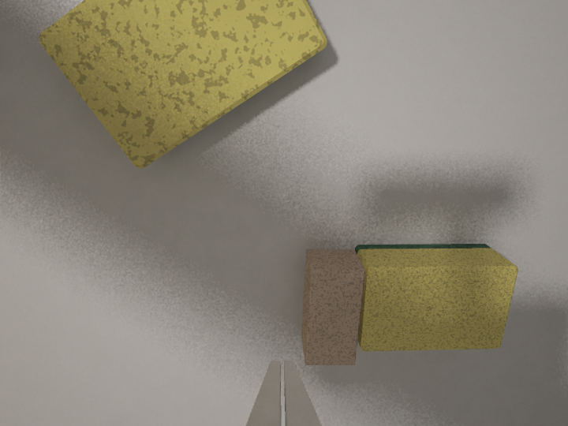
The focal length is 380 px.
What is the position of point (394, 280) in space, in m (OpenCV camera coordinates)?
(0.061, 0.037, 0.210)

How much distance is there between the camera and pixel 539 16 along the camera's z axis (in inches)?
7.96

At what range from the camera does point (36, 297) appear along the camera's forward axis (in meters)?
0.241

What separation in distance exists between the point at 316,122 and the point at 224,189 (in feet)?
0.218

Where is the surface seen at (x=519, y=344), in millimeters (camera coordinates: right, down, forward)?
(168, 94, 270)

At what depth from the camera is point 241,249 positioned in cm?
23.7

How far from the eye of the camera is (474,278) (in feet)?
0.695

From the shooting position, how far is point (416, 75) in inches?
8.22

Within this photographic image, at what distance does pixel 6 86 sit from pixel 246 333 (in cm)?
20.1

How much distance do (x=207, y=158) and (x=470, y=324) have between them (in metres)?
0.182

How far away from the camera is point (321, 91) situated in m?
0.209

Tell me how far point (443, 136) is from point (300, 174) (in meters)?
0.086

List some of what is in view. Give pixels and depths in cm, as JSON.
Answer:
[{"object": "box", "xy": [331, 306], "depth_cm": 21.9}, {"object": "sponge", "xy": [434, 297], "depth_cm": 21.5}]

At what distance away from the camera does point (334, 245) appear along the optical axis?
0.239 metres

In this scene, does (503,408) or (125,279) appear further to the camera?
(503,408)

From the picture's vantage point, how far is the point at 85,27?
0.556ft

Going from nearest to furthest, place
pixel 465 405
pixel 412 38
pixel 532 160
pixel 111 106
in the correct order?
pixel 111 106 < pixel 412 38 < pixel 532 160 < pixel 465 405

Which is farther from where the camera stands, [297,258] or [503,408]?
[503,408]
